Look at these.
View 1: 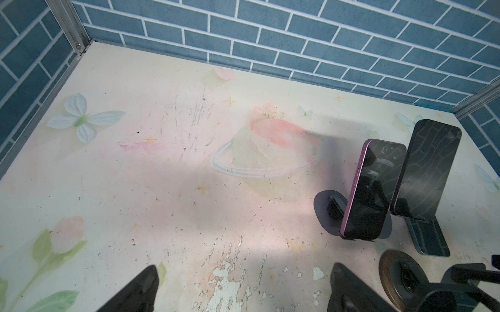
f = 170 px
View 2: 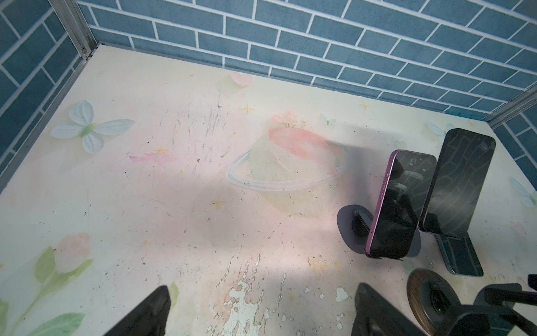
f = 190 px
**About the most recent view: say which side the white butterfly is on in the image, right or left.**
left

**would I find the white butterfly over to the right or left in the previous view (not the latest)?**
left

